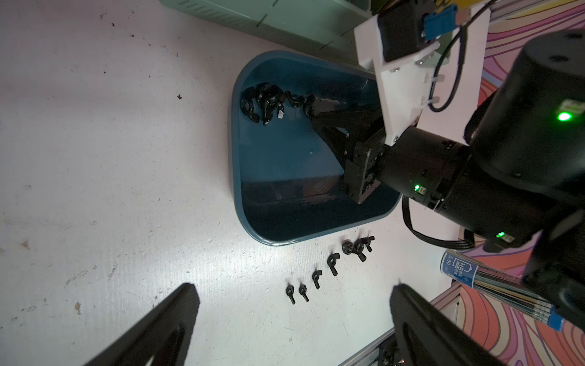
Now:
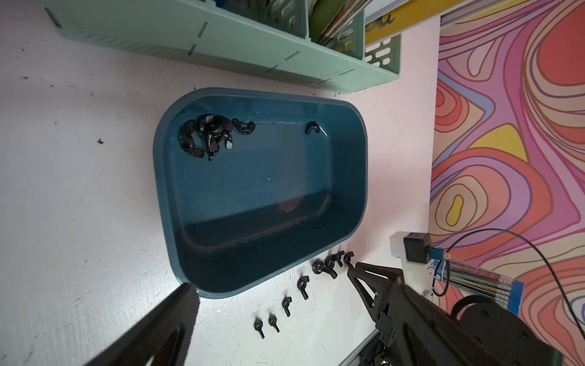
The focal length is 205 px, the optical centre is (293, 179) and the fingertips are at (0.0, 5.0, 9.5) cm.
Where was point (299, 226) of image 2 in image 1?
[334, 202]
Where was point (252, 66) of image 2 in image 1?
[308, 42]
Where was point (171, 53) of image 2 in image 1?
[242, 24]
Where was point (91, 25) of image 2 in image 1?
out of view
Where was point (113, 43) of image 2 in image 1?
[198, 11]
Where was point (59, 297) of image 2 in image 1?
[138, 226]
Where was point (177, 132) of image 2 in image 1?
[239, 96]
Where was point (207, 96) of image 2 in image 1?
[275, 58]
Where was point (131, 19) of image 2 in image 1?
out of view
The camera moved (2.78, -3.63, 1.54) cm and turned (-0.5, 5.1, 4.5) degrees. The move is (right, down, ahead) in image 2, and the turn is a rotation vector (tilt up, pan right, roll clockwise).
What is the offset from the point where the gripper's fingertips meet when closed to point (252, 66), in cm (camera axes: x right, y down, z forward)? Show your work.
In image 1: (308, 42)
Lens distortion: small
With the camera's turn undone = (308, 42) rotated by (0.5, -5.1, -4.5) degrees = (279, 39)
Disparity in x = 279 - 252 = 27 px
Pixels from centre = 279 - 293 = -14 px
Depth = (focal length · move right - pixels from centre · move ahead) / disparity = (205 · 2.78 - (-14) · 1.54) / 27 = (569.9 - (-21.56)) / 27 = 591.46 / 27 = 21.9 cm
Right of the camera ≈ -4.4 cm
Down from the camera ≈ -11.4 cm
Offset = (right, down, depth) - fingertips = (-4.4, -11.4, 21.9) - (0.0, 5.0, 9.5) = (-4.4, -16.4, 12.4) cm
Between the fingers? no
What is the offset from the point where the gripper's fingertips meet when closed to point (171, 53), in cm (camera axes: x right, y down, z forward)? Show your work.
In image 1: (242, 24)
Lens distortion: small
With the camera's turn undone = (242, 24) rotated by (0.5, -5.1, -4.5) degrees = (209, 22)
Disparity in x = 209 - 171 = 38 px
Pixels from centre = 209 - 293 = -84 px
Depth = (focal length · move right - pixels from centre · move ahead) / disparity = (205 · 2.78 - (-84) · 1.54) / 38 = (569.9 - (-129.36)) / 38 = 699.26 / 38 = 18.4 cm
Right of the camera ≈ -11.0 cm
Down from the camera ≈ -10.6 cm
Offset = (right, down, depth) - fingertips = (-11.0, -10.6, 18.4) - (0.0, 5.0, 9.5) = (-11.0, -15.6, 8.9) cm
Between the fingers? no
